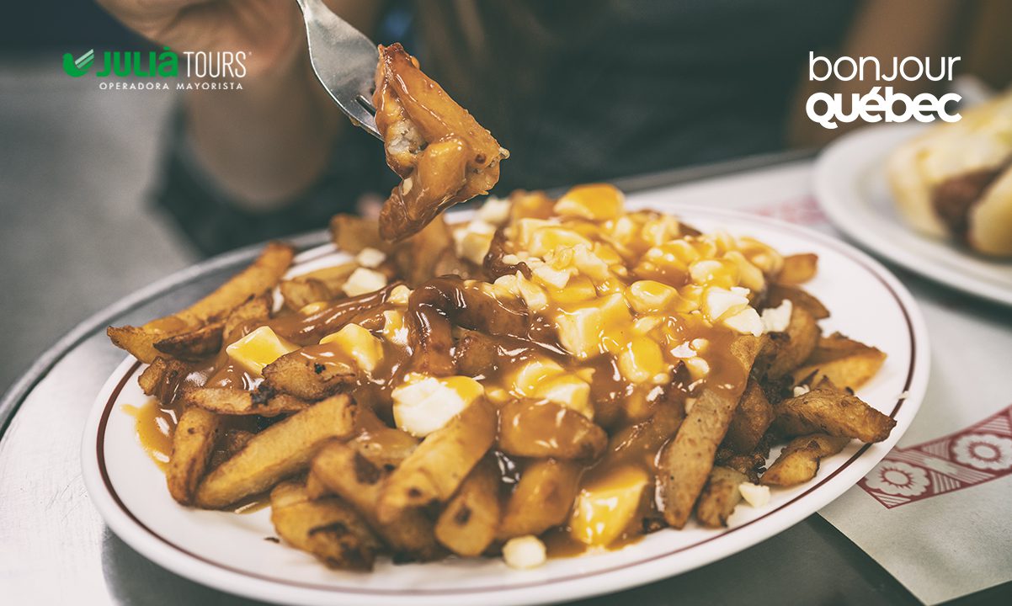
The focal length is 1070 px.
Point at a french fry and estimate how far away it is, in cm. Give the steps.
Location: (700, 440)
Edge pixels: (665, 519), (750, 337)
Size in pixels = √((750 − 665)² + (519 − 337)²) = 201 px
True size ≈ 6.0 cm
Distance = focal length × true size / size in pixels = 1070 × 6.0 / 201 = 31.9 cm
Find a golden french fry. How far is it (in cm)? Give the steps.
Location: (427, 146)
Edge pixels: (399, 44), (444, 209)
Size in pixels = √((444 − 399)² + (209 − 44)²) = 171 px
True size ≈ 5.8 cm
Distance = focal length × true size / size in pixels = 1070 × 5.8 / 171 = 36.3 cm
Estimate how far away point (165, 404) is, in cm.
37.0
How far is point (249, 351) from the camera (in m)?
0.353
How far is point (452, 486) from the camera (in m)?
0.302
